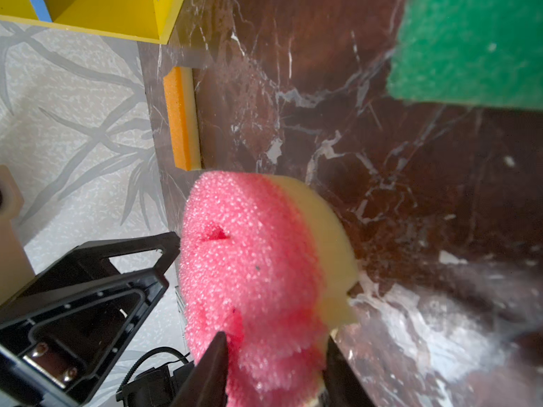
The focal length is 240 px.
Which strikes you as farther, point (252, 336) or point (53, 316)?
point (53, 316)

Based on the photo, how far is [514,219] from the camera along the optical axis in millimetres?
74

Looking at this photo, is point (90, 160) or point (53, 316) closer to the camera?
point (53, 316)

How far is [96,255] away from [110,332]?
0.060m

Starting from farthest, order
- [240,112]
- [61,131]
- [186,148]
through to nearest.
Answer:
[61,131]
[186,148]
[240,112]

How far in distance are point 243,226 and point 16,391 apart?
0.159m

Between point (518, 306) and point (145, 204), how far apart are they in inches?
29.20

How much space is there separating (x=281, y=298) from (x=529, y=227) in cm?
7.7

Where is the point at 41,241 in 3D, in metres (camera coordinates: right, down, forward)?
(-0.550, 0.085, 0.561)

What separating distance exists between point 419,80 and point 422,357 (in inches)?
4.18

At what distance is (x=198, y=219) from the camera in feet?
0.373

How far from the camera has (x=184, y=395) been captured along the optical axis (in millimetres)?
63

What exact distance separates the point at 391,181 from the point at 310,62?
0.250ft

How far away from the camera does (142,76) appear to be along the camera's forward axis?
1.915 feet

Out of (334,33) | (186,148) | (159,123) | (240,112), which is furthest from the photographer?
(159,123)

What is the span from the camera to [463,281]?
3.44 inches

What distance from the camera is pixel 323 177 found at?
0.451 feet

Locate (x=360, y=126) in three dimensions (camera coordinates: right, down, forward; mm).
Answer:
(42, -34, 112)

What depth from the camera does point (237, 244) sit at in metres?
0.085

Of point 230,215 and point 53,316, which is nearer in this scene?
point 230,215

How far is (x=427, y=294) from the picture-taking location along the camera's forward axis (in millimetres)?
99

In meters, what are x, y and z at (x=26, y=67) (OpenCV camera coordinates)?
(-0.544, -0.281, 0.523)

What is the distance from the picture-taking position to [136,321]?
0.144 metres
